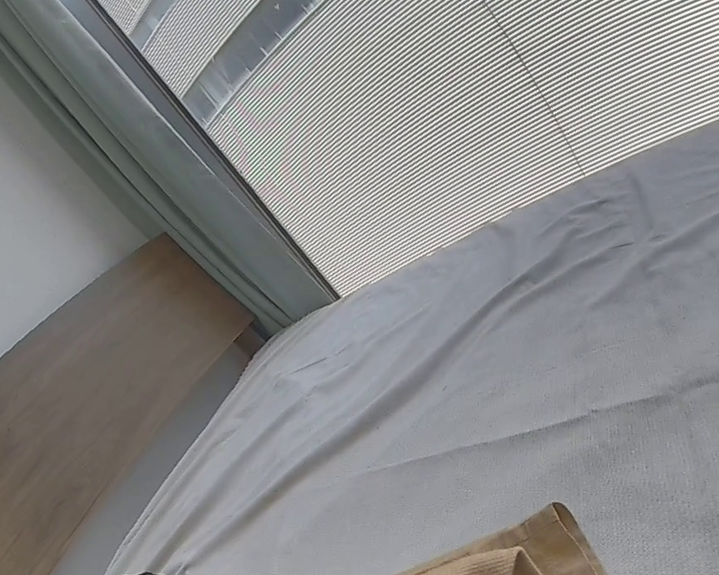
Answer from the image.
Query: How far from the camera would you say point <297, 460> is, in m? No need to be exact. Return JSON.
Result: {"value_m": 0.54}
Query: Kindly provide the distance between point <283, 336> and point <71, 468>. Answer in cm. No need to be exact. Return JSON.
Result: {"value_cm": 65}
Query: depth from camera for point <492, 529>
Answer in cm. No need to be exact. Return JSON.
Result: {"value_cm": 26}
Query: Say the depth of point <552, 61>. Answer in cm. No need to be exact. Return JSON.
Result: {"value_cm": 85}
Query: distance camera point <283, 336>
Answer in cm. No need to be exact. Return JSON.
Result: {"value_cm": 124}
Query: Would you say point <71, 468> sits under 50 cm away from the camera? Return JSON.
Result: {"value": false}
